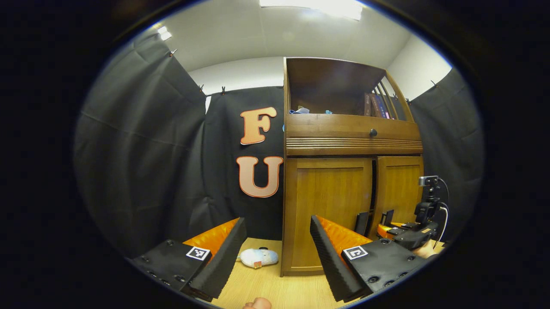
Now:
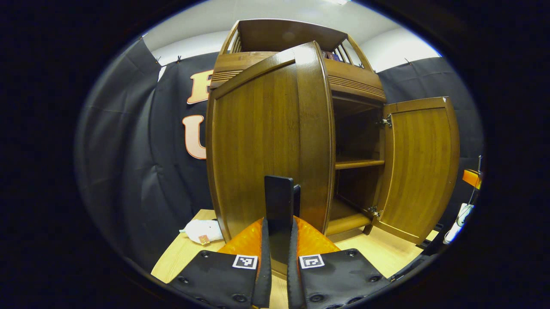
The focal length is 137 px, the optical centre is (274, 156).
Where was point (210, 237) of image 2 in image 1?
[264, 262]
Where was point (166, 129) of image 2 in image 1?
[219, 165]
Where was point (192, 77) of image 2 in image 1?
[242, 115]
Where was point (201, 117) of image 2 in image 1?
[256, 160]
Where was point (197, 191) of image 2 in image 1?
[247, 222]
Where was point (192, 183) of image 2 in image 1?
[242, 215]
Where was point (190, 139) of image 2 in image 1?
[244, 178]
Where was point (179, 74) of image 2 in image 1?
[227, 108]
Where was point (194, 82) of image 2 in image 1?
[245, 121]
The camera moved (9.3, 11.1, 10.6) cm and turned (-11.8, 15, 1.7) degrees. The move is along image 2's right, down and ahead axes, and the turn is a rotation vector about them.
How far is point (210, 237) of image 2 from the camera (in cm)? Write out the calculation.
In image 1: (264, 262)
Lens distortion: too large to triangulate
Estimated depth ≈ 41.7 cm
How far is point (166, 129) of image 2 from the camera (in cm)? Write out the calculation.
In image 1: (219, 165)
Lens distortion: too large to triangulate
Estimated depth ≈ 71.8 cm
